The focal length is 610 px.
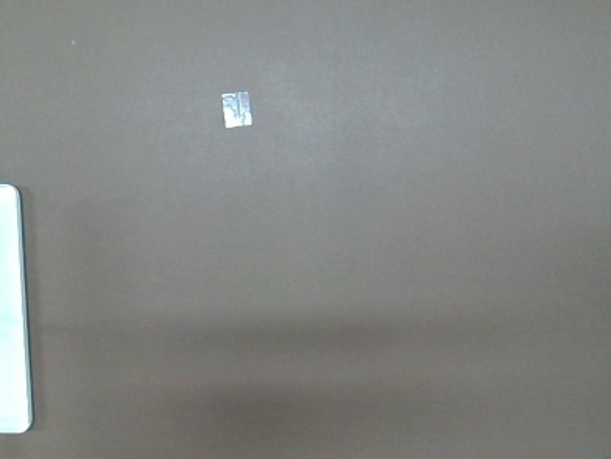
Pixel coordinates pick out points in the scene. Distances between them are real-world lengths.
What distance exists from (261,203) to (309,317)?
116mm

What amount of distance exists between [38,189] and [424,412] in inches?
16.67

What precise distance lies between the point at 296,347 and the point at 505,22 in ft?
1.15

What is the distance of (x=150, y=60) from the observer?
0.56 meters

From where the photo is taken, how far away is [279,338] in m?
0.57

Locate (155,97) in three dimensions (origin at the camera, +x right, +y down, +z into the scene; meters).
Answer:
(-0.139, -0.121, 0.557)

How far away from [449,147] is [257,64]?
0.19 m

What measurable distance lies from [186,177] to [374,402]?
277 millimetres

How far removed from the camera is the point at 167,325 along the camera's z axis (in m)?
0.57

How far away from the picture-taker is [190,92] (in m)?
0.56

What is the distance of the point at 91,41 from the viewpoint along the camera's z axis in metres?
0.55

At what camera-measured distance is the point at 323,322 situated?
56.9 cm

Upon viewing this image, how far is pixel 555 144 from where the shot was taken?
56.2cm

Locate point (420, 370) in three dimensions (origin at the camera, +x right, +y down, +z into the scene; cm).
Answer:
(10.8, 13.4, 57.2)

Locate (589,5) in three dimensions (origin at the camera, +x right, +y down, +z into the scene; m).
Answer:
(0.252, -0.198, 0.556)

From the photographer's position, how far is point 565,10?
21.87 inches

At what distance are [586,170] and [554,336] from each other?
156mm

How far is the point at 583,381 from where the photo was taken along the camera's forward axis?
574mm
